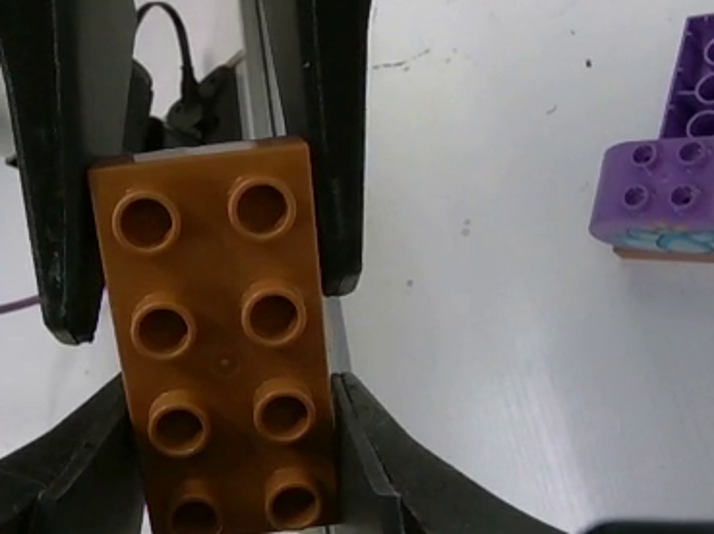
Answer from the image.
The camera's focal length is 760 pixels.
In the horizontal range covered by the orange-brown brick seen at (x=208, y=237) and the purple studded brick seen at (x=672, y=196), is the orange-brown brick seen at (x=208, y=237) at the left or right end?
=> Left.
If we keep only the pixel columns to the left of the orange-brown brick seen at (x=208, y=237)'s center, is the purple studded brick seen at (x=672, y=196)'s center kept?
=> No.
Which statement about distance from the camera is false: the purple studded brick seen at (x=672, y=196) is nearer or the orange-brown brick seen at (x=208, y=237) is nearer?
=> The purple studded brick is nearer.
